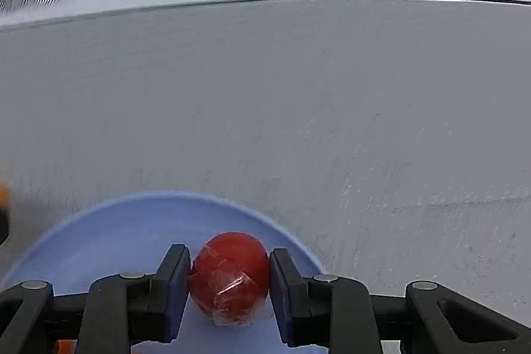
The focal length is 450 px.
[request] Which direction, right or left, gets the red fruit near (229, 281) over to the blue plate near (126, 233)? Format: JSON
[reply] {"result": "left"}
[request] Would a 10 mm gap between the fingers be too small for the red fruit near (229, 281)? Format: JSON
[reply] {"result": true}
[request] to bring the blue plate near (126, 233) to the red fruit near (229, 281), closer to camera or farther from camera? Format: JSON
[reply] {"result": "closer"}
